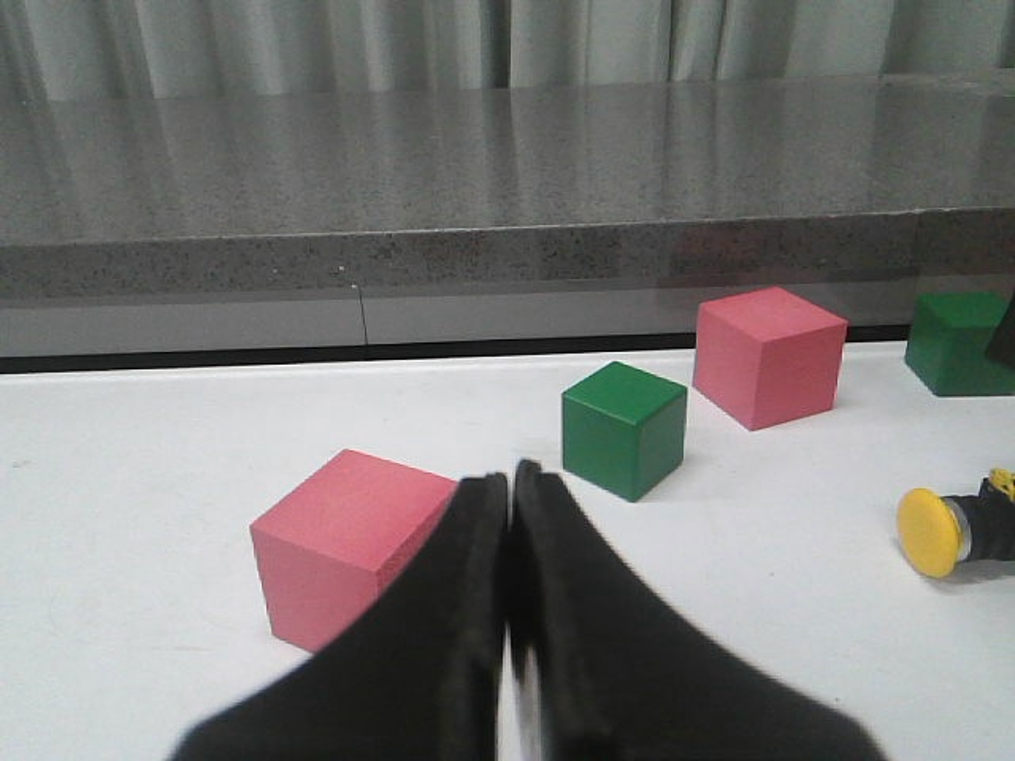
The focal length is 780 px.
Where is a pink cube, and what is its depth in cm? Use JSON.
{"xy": [357, 541], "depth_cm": 29.8}
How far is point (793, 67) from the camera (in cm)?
116.9
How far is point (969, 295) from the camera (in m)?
0.510
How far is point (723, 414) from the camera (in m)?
0.482
